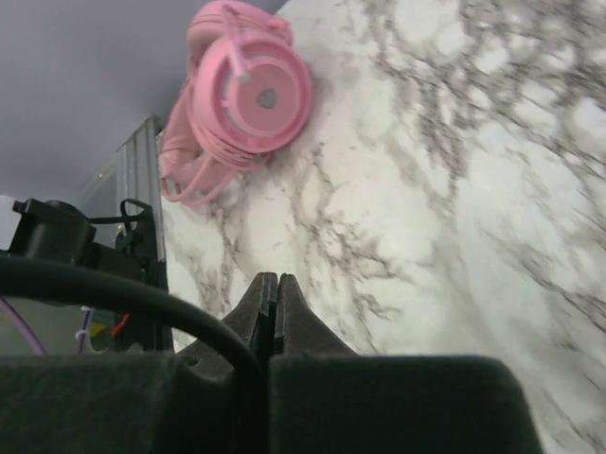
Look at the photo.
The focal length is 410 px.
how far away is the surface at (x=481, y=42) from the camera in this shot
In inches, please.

I'd say 12.0 inches.

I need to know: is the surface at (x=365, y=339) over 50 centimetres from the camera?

No

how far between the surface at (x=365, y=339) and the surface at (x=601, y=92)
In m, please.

About 0.203 metres.

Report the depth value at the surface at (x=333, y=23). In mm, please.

Depth: 428 millimetres.

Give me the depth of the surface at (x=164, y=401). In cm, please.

3.3 centimetres.

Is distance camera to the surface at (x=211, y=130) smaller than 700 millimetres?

Yes

